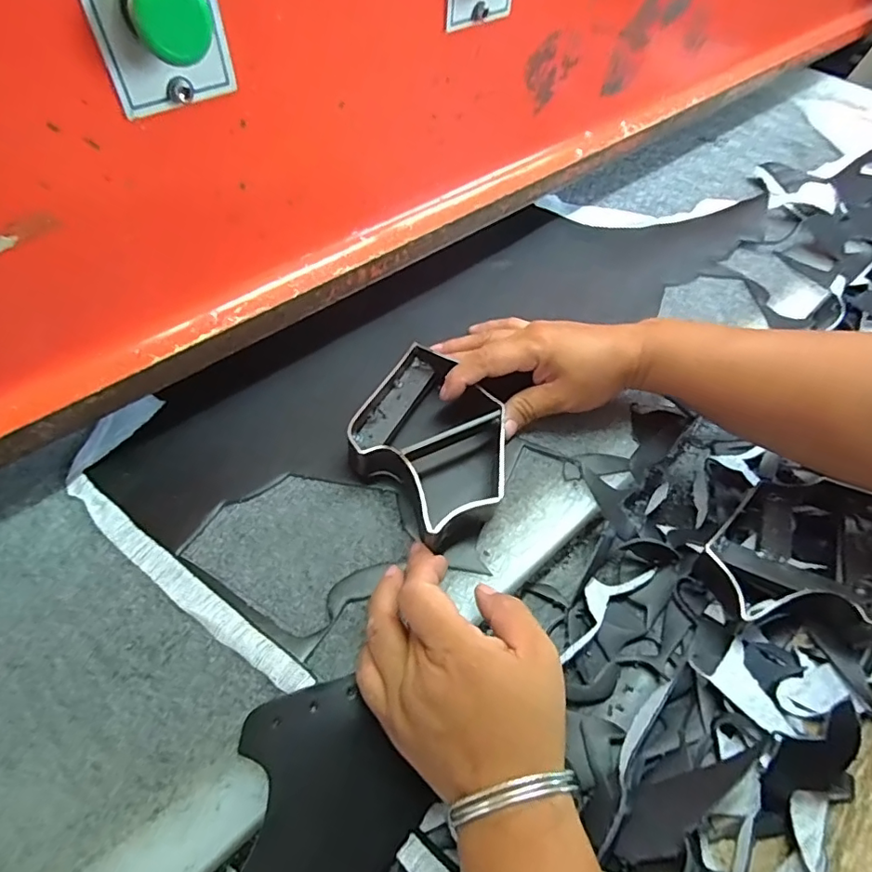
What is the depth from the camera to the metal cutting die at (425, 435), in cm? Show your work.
Edges: (372, 392), (500, 503)
Actual size parallel to the image plane ≈ 11.8 cm
Size in pixels = √((500 - 372)² + (503 - 392)²) = 169 px
Focal length ≈ 530 px
Depth = focal length × actual size / size in pixels = 530 × 11.8 / 169 = 37.0 cm
